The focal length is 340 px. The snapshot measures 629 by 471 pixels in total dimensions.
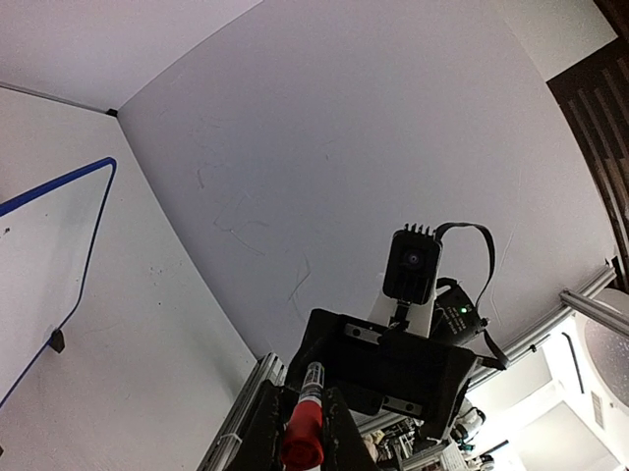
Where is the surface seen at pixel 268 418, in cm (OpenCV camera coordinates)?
(-0.9, 4.7, 7.3)

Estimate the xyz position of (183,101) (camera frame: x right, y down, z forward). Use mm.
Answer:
(-314, -328, 775)

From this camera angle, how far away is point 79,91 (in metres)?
0.617

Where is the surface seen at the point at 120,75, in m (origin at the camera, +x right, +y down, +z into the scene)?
(-0.453, -0.377, 0.671)

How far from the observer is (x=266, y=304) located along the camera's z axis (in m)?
0.782

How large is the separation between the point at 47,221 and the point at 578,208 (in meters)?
0.990

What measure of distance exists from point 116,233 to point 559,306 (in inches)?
40.46

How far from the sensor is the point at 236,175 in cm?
76.9

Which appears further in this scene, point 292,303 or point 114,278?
point 292,303

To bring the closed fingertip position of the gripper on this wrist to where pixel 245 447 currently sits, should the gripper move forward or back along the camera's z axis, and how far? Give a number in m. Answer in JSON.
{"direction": "back", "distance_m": 0.032}

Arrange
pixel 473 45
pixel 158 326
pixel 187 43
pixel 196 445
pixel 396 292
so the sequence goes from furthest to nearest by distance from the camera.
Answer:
1. pixel 187 43
2. pixel 473 45
3. pixel 158 326
4. pixel 196 445
5. pixel 396 292

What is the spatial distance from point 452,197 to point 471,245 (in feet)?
0.394

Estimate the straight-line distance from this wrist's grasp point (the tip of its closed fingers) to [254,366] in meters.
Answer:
0.705

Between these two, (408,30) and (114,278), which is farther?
(408,30)

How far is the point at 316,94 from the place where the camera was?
0.727 metres

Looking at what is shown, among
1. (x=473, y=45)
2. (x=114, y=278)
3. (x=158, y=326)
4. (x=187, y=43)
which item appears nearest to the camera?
(x=114, y=278)

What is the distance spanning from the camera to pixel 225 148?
768mm

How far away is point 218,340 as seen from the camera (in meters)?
0.664

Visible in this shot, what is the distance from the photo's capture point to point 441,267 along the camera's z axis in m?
0.721

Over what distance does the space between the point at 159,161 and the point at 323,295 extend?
0.533 m

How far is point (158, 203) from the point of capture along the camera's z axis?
0.757 m

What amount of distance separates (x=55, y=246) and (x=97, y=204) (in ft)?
0.251

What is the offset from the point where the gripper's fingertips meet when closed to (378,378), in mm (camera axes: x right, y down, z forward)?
(54, 59, 134)

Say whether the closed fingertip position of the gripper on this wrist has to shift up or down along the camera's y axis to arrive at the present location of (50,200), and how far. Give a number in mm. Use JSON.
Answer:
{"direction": "up", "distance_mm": 72}

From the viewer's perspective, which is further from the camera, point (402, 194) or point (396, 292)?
point (402, 194)

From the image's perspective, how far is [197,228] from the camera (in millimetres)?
792

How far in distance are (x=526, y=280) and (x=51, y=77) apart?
1167 mm
